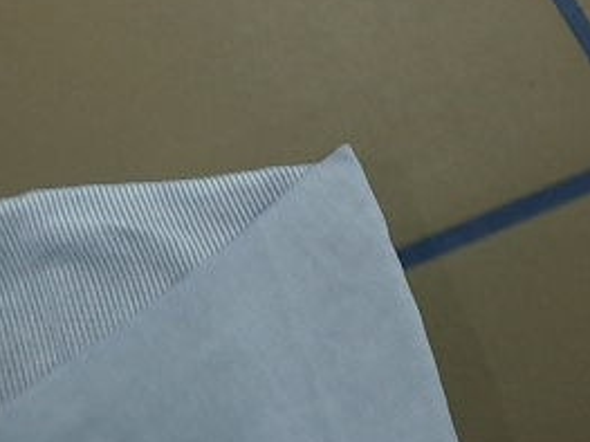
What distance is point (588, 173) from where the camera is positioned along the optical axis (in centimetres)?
44.0

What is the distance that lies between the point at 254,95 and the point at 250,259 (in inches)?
3.19

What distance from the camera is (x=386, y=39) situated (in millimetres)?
475

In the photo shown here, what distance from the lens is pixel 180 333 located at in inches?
16.91

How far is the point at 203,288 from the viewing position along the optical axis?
434 millimetres

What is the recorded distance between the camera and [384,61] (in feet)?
1.543

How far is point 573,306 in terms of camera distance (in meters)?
0.421

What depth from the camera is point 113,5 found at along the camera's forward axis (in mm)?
496

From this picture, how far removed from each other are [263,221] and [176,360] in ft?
0.220

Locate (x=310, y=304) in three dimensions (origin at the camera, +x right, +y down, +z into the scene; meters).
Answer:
(0.006, 0.033, 0.426)

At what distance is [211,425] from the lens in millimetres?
417

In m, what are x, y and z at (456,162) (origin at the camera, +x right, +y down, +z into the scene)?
(0.070, -0.025, 0.449)

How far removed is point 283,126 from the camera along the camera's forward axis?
1.522ft

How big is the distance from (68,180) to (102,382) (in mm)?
95

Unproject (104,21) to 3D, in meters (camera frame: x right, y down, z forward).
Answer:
(-0.092, -0.096, 0.493)

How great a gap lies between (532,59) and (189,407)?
0.698 ft

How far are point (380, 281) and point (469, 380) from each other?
0.170 feet
